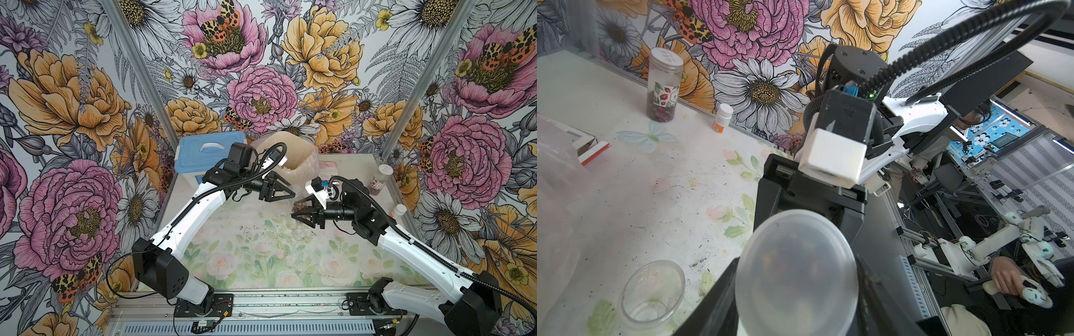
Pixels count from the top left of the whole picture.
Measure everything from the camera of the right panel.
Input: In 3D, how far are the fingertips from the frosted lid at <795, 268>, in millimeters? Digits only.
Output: 15
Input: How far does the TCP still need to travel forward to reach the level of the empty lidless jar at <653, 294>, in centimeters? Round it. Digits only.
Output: 5
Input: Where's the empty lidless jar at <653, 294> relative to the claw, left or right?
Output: left
